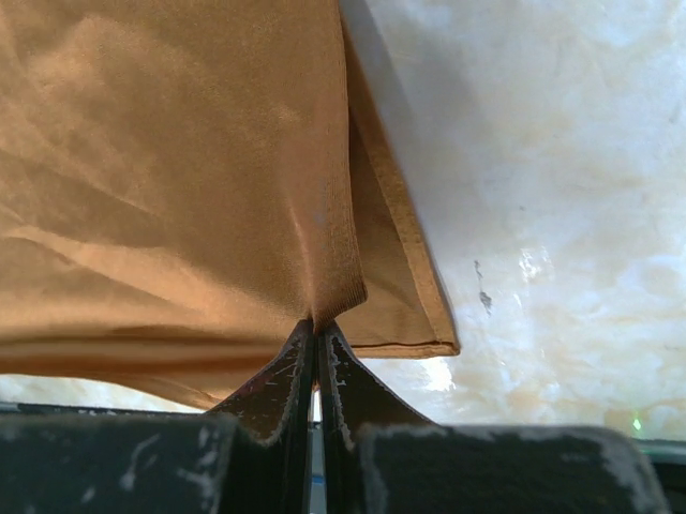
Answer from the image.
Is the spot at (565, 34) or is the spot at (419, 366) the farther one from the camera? the spot at (419, 366)
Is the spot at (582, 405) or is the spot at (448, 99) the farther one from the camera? the spot at (582, 405)
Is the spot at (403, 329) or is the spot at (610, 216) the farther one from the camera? the spot at (403, 329)
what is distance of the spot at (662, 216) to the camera 0.127 metres
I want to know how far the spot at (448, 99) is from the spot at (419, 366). 0.121 metres
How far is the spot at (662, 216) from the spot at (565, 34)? 0.058 metres
